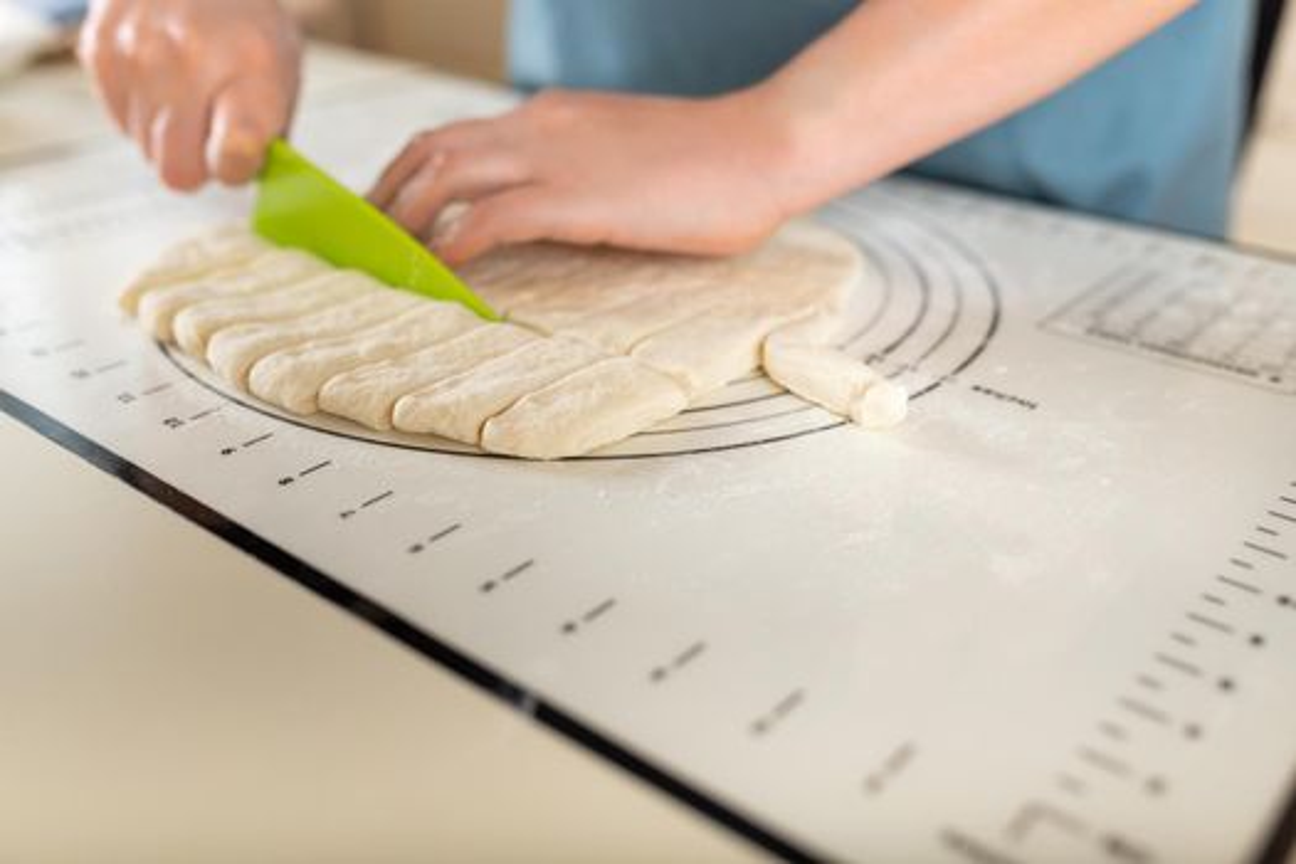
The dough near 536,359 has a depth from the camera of 568 mm.
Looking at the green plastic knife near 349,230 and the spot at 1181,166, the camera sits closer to the green plastic knife near 349,230.
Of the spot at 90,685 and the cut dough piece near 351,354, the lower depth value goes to the spot at 90,685.
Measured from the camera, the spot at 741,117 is 654 mm away.
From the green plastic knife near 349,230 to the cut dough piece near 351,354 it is 83 mm.
